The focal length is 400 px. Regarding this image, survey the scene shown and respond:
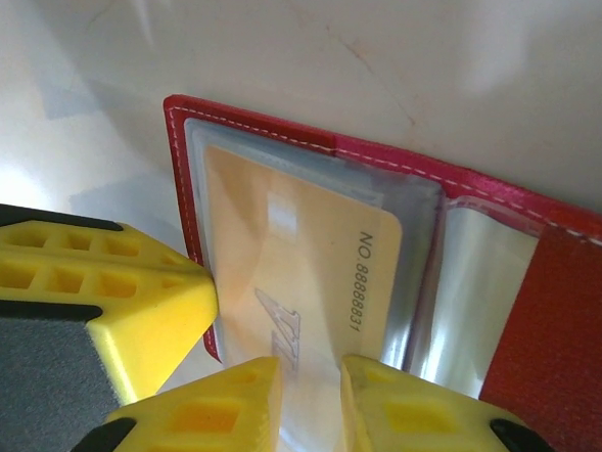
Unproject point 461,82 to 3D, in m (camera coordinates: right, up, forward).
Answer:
(0.026, 0.023, 0.064)

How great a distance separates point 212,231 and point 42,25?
0.13m

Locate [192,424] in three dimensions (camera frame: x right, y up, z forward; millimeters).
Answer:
(-20, -36, 72)

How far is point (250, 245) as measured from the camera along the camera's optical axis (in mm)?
101

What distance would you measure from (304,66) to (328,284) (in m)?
0.05

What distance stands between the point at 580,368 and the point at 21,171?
1.132 ft

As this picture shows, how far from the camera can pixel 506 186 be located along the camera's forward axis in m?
0.06

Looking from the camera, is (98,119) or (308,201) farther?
(98,119)

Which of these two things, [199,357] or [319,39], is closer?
[319,39]

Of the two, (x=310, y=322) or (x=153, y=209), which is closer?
(x=310, y=322)

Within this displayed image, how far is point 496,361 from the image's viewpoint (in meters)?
0.07

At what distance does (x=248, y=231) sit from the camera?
10.0cm

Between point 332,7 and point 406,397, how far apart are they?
0.237 ft

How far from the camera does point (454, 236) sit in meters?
0.07

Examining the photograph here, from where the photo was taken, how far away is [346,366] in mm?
84

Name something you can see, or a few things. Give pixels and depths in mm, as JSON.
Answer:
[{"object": "yellow-orange printed plastic card", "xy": [288, 242], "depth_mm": 91}]

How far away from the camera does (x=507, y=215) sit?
0.06 meters

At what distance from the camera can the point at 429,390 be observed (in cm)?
7.2
